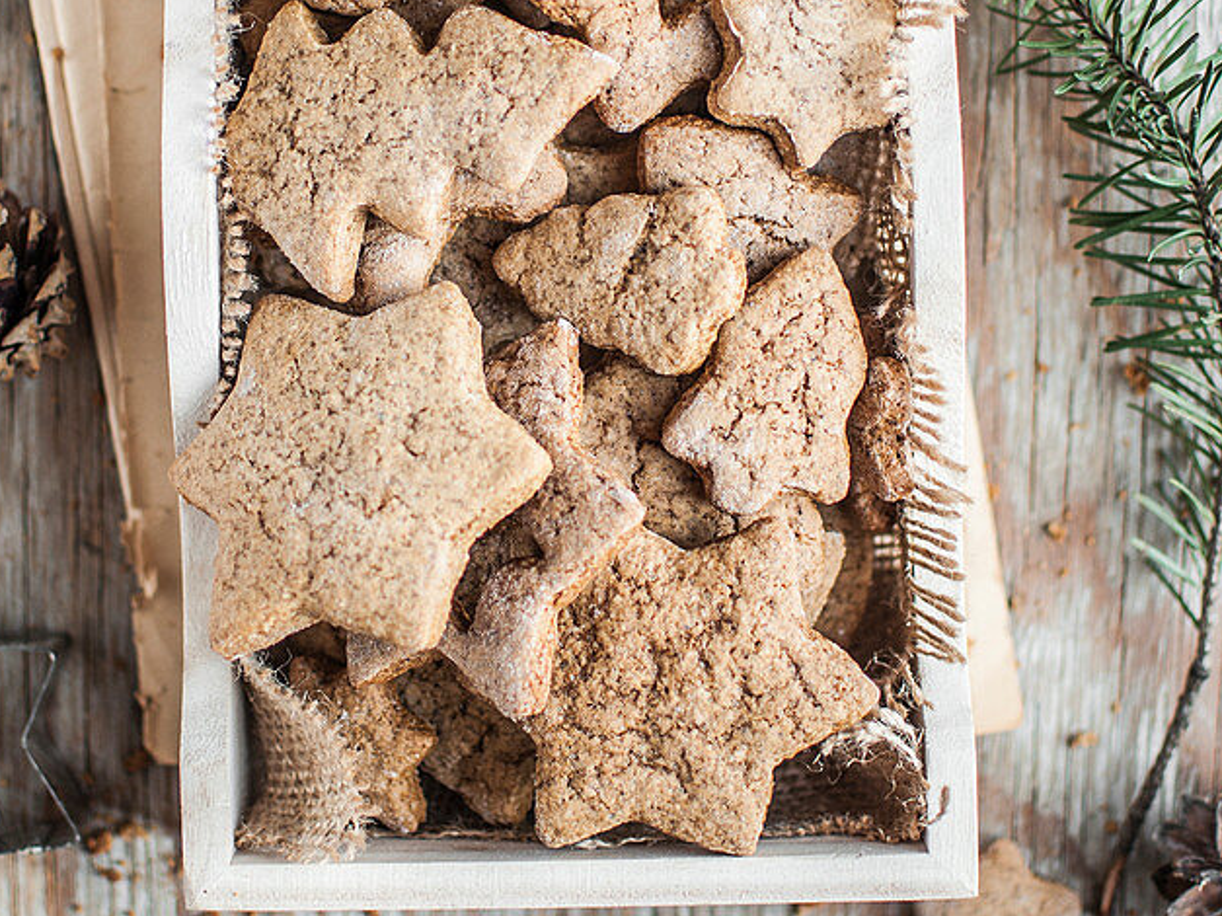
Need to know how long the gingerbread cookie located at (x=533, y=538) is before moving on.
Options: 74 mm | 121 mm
74 mm
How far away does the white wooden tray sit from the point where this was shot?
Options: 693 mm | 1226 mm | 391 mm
391 mm
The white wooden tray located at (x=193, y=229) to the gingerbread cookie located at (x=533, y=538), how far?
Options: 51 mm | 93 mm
93 mm
